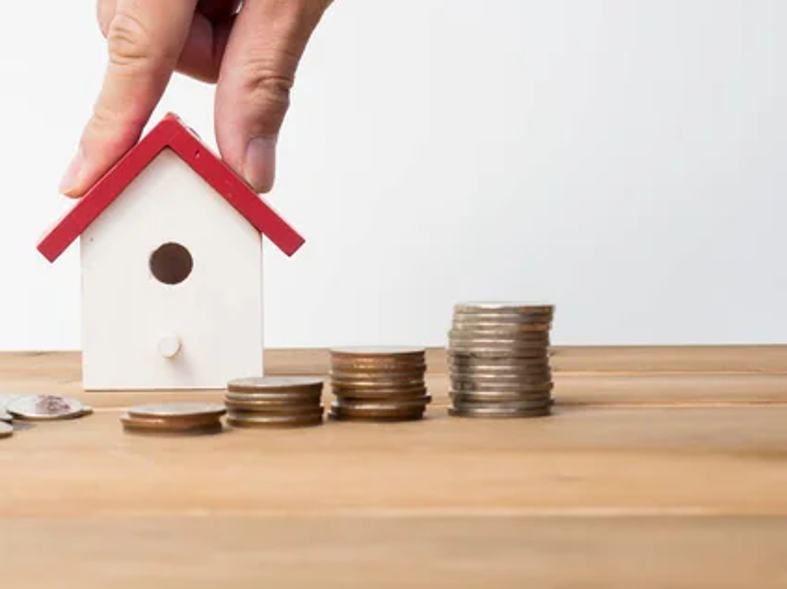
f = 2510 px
greater camera distance (the gold coin at <170, 426>, the spot at <255, 121>)	spot at <255, 121>
the spot at <173, 426> depth (centimeters)	59.0
the spot at <144, 188> range from camera (centimeters)	70.5
distance between the spot at <231, 210> and the gold coin at <170, 426> (centimeters)	12.5
viewer distance to the spot at <231, 210> (centimeters)	70.4
